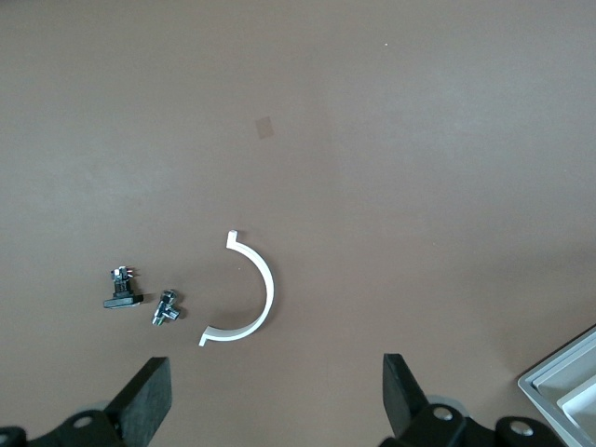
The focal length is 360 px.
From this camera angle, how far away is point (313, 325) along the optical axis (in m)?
0.58

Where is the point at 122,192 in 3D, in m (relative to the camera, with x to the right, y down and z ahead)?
(-0.287, -0.057, 0.578)

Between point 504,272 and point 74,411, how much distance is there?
2.495 ft

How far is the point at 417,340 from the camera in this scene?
0.57 m

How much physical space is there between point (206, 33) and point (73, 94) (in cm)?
23.3

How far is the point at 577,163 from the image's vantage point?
52.4cm

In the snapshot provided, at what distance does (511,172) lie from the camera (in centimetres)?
53.3

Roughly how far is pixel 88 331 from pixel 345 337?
43.7cm

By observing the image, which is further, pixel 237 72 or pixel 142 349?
pixel 142 349

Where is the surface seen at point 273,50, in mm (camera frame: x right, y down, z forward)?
(-41, -264, 536)

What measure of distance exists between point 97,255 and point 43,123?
0.23 meters

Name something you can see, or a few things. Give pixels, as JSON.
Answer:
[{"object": "white half ring", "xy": [269, 291]}]

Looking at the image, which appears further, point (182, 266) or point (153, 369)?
point (182, 266)

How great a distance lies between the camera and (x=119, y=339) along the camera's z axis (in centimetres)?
60.9

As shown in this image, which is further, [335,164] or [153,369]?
[335,164]

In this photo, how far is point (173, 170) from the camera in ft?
1.86

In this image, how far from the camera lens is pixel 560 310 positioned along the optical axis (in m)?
0.55

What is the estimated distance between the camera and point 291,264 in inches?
22.53
